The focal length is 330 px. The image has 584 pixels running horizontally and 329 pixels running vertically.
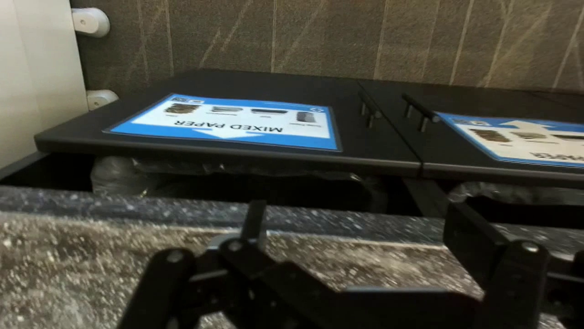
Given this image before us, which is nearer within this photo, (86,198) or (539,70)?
(86,198)

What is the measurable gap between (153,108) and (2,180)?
219 mm

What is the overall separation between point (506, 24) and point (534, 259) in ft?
3.52

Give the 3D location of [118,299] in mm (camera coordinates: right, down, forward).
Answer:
(-129, 98, 247)

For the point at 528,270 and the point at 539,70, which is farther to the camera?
the point at 539,70

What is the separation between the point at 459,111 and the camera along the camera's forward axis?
2.106 feet

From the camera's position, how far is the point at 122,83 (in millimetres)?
1050

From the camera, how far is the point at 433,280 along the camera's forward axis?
8.98 inches

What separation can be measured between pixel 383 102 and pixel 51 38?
0.85 meters

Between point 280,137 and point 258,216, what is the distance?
300 millimetres

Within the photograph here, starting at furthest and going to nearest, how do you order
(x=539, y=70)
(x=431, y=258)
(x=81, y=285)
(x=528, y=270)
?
(x=539, y=70), (x=81, y=285), (x=431, y=258), (x=528, y=270)

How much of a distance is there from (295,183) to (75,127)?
0.28 m

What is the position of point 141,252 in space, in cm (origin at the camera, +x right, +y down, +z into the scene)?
(-10.4, 5.8, 22.8)

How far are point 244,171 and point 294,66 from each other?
0.68m

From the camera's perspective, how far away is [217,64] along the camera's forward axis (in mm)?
1015

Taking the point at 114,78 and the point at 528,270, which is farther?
the point at 114,78

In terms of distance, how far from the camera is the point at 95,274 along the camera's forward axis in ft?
0.78

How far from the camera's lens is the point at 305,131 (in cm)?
46.3

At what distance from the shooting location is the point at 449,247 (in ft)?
0.52

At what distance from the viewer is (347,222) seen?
23.3cm

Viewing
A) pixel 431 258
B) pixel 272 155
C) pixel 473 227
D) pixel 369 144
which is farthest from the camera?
pixel 369 144

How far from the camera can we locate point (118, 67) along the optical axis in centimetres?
103.0

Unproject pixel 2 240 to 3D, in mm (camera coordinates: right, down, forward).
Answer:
(-195, 49, 225)
